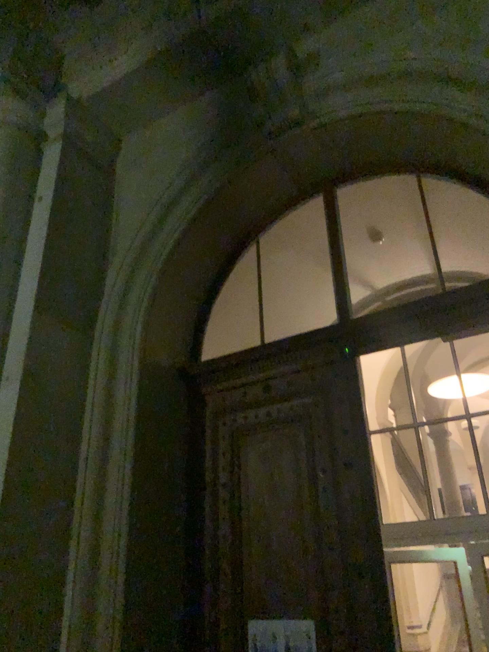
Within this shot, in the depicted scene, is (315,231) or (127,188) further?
(315,231)

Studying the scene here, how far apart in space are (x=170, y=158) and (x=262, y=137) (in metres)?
0.81

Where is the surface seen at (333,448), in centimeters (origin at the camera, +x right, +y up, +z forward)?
(54, -77, 325)

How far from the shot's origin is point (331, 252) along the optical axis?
3789 millimetres

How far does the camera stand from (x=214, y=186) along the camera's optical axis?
390 centimetres

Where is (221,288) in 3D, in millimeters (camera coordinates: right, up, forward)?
(-186, 268, 4652)

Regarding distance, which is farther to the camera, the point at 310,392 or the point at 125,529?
the point at 310,392

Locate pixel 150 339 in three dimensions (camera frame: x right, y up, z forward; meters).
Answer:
(-0.65, -0.13, 3.79)

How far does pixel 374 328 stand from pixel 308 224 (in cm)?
164

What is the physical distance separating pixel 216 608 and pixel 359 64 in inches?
136

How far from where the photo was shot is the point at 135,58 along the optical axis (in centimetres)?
407

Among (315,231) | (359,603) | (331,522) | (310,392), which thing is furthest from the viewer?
(315,231)

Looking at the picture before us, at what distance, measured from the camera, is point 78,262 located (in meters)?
3.93

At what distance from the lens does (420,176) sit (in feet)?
12.2

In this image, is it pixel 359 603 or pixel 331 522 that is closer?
pixel 359 603

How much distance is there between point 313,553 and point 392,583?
0.48 metres

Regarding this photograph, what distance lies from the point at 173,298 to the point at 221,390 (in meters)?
0.76

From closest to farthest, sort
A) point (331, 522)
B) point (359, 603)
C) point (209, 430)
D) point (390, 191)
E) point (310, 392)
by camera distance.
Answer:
point (359, 603) < point (331, 522) < point (310, 392) < point (209, 430) < point (390, 191)

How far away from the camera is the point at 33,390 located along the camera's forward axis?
332cm

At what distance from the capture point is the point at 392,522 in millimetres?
2908

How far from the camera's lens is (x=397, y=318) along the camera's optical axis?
3252 mm

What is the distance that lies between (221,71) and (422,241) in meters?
2.22

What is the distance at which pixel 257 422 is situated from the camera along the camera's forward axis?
3635 millimetres
